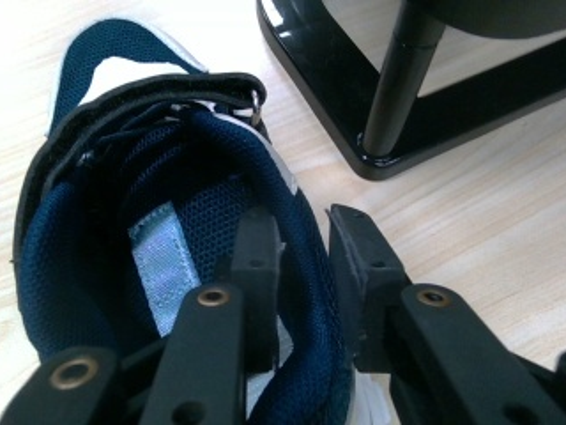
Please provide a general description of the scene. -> A navy mesh shoe with a dark strap and white panels rests on a pale wood-grain surface, with the gripper's two black jaws positioned on either side of its edge. A glossy black frame-like base with an upright post stands at the upper right.
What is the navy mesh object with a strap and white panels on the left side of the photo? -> A shoe
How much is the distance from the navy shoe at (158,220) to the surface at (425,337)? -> 11.8 centimetres.
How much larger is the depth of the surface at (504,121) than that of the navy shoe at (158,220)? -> 4.9 centimetres.
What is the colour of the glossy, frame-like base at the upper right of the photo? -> Black
